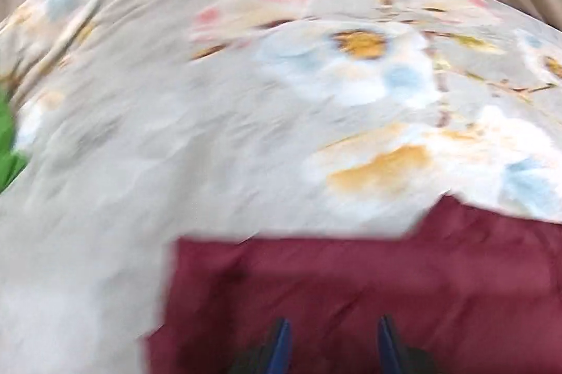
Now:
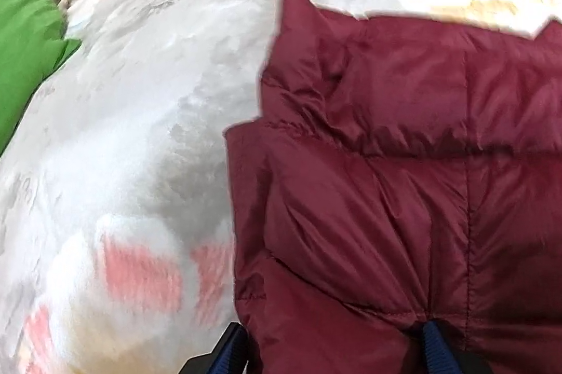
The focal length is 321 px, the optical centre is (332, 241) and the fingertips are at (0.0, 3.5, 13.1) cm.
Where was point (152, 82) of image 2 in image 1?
[85, 249]
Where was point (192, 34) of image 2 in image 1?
[119, 196]
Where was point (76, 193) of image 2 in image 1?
[34, 343]
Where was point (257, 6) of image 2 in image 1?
[174, 172]
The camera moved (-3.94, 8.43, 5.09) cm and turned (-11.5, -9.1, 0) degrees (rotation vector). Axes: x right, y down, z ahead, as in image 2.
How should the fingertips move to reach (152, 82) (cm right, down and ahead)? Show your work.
Same point in image 1: (85, 249)
Lens distortion: too large to triangulate
Depth by eye ≈ 19.8 cm
Right of the camera ≈ -14.0 cm
Down from the camera ≈ -12.4 cm
Offset = (right, down, depth) - fingertips = (-14.0, -12.4, 19.8) - (0.0, 3.5, 13.1) = (-14.0, -15.9, 6.7) cm
If I closed now, would that point be between the fingertips? no
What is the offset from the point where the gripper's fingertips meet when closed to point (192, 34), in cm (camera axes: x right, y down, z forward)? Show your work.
Same point in image 1: (119, 196)
Lens distortion: too large to triangulate
Depth by eye ≈ 21.1 cm
Right of the camera ≈ -11.8 cm
Down from the camera ≈ -17.6 cm
Offset = (right, down, depth) - fingertips = (-11.8, -17.6, 21.1) - (0.0, 3.5, 13.1) = (-11.8, -21.1, 8.0) cm
If I closed now, would that point be between the fingertips? no
